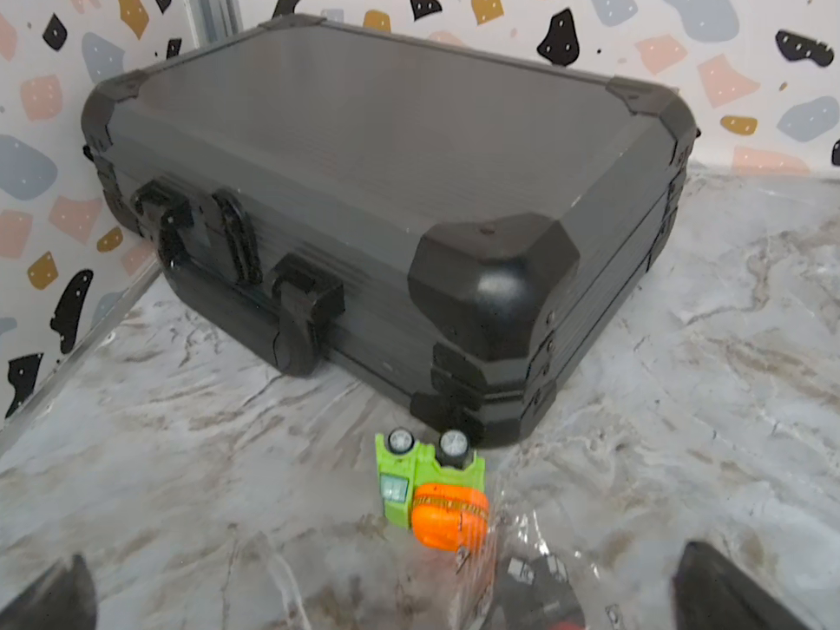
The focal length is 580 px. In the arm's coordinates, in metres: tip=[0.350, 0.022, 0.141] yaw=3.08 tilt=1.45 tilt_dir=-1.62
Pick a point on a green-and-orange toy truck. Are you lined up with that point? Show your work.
Green-and-orange toy truck: at (435, 501)
Spot straight below the gripper: below the picture
Error right in the picture: about 0.016 m
Error up in the picture: about 0.088 m
Picture right, in the arm's axes = (cos(yaw), sin(yaw)) = (cos(3.08), sin(3.08)) = (-0.998, 0.062)
Picture up, in the arm's axes = (-sin(yaw), cos(yaw)) = (-0.062, -0.998)
Move = error right * picture right + error up * picture up = 0.016 * (-0.998, 0.062) + 0.088 * (-0.062, -0.998) = (-0.021, -0.087) m
New position = tip + move = (0.350, 0.022) + (-0.021, -0.087) = (0.329, -0.065) m
Distance to move = sqrt((-0.021)^2 + (-0.087)^2) = 0.089 m
Lined up (within 0.02 m)? 0.089 >= 0.02, so no
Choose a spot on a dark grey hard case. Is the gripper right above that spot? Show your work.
Dark grey hard case: at (406, 208)
Spot straight below the gripper: below the picture
Error right in the picture: about 0.012 m
Error up in the picture: about 0.170 m
Picture right, in the arm's axes = (cos(yaw), sin(yaw)) = (cos(3.08), sin(3.08)) = (-0.998, 0.062)
Picture up, in the arm's axes = (-sin(yaw), cos(yaw)) = (-0.062, -0.998)
Move = error right * picture right + error up * picture up = 0.012 * (-0.998, 0.062) + 0.170 * (-0.062, -0.998) = (-0.023, -0.169) m
New position = tip + move = (0.350, 0.022) + (-0.023, -0.169) = (0.327, -0.147) m
Distance to move = sqrt((-0.023)^2 + (-0.169)^2) = 0.171 m
Lined up (within 0.02 m)? 0.171 >= 0.02, so no
